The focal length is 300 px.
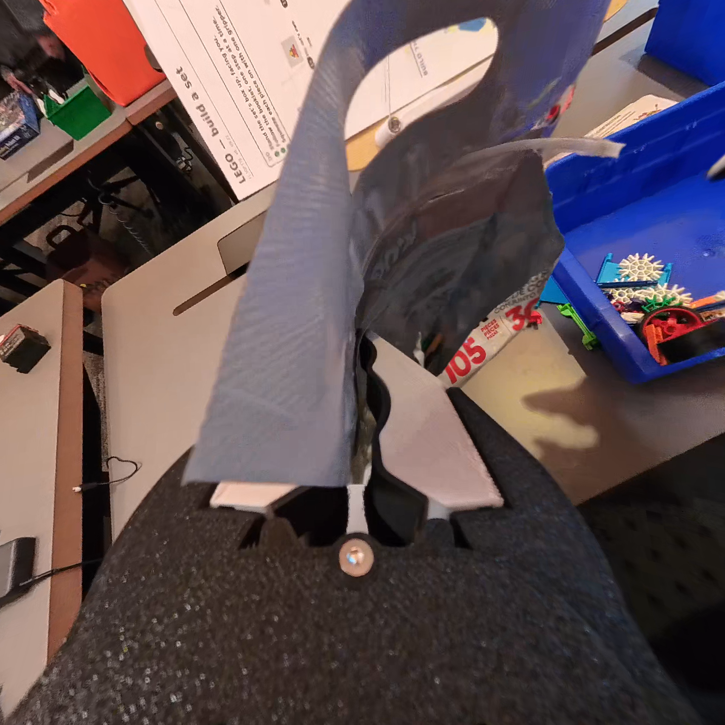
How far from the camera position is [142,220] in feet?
6.832

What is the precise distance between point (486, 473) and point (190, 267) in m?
0.644

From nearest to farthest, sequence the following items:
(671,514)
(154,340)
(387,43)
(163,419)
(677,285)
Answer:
1. (387,43)
2. (671,514)
3. (677,285)
4. (163,419)
5. (154,340)

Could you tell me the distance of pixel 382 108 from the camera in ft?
0.926

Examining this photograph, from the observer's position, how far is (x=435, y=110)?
0.096 m

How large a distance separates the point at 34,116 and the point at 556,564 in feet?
8.326

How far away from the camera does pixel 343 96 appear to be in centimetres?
7.0

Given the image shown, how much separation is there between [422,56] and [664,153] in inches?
10.31

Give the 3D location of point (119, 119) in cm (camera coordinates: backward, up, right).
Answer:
(-122.7, 98.0, -98.0)

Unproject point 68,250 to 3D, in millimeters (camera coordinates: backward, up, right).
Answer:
(-1828, 675, -1766)

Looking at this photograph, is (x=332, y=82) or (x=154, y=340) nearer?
(x=332, y=82)

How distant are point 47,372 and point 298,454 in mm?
634

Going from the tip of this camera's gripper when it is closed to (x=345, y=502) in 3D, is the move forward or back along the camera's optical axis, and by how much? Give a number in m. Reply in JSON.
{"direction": "forward", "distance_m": 0.184}

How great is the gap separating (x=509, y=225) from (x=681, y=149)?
344mm

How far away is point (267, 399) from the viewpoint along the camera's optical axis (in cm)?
6.3

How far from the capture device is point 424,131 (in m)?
0.099

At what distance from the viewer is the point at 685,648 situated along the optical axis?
0.217m

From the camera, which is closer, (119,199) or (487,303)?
(487,303)

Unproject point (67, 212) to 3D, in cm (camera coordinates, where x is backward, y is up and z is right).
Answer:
(-231.0, 114.0, -223.8)

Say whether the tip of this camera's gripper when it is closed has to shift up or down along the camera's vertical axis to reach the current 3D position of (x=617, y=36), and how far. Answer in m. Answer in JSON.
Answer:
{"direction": "up", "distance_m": 0.483}

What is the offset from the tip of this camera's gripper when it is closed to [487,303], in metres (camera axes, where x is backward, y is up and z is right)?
(-0.011, 0.016, 0.067)

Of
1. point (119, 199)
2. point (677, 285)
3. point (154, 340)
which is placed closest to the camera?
point (677, 285)

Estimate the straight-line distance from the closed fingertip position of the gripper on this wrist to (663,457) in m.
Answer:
0.313

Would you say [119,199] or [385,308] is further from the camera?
[119,199]

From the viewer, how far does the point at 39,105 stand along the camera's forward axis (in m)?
1.386

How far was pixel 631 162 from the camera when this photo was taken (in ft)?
1.010

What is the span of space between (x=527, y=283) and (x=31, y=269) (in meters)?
2.700
